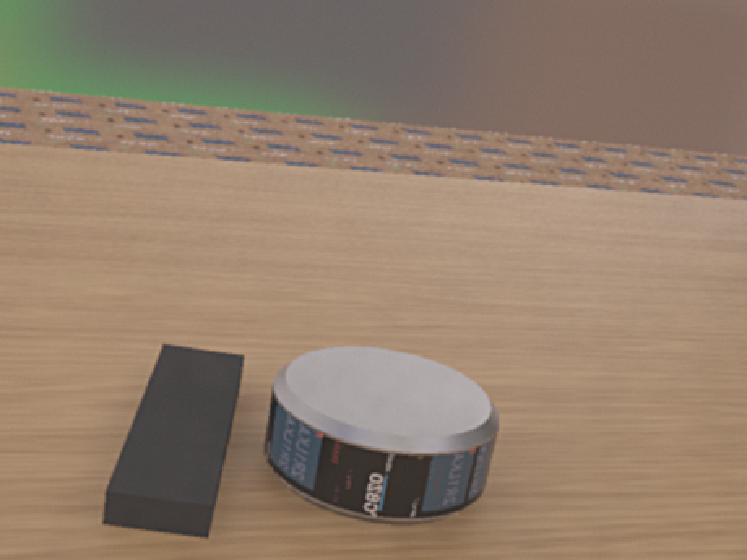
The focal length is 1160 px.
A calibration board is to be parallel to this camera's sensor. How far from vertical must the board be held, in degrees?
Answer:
Approximately 18 degrees.
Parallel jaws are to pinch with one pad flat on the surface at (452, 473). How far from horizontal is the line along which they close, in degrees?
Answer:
Approximately 0 degrees.
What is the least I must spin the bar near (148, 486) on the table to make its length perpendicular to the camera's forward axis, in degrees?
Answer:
Approximately 89 degrees.
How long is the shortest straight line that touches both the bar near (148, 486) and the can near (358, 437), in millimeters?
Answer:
Approximately 14mm.
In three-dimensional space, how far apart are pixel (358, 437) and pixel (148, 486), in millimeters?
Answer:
Approximately 72mm.
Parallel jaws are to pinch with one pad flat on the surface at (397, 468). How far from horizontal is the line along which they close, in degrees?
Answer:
Approximately 0 degrees.
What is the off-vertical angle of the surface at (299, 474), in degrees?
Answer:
Approximately 0 degrees.
